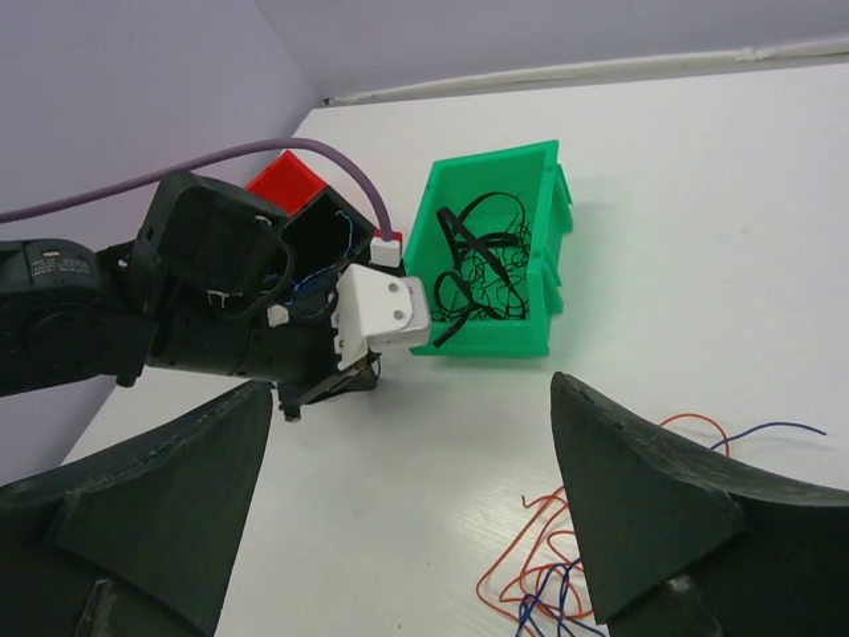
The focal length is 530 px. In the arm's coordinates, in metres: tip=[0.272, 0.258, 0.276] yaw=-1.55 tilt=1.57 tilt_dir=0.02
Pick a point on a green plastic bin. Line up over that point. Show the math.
Green plastic bin: pixel (525, 171)
Spot straight below the gripper: (596, 584)
Error right in the image ≈ 0.023 m (as if seen from straight overhead; perspective puts the point's pixel left of the landing spot)
Error up in the image ≈ 0.316 m
Image right, in the arm's axes = (cos(yaw), sin(yaw)) = (cos(-1.55), sin(-1.55)) = (0.021, -1.000)
Image up, in the arm's axes = (-sin(yaw), cos(yaw)) = (1.000, 0.021)
Move = error right × image right + error up × image up = 0.023 × (0.021, -1.000) + 0.316 × (1.000, 0.021) = (0.316, -0.016) m
Goal = tip + move = (0.272, 0.258) + (0.316, -0.016) = (0.588, 0.242) m
Length of the move = √(0.316² + (-0.016)²) = 0.316 m
Lined up before the move (within 0.02 m)? 0.316 ≥ 0.02, so no
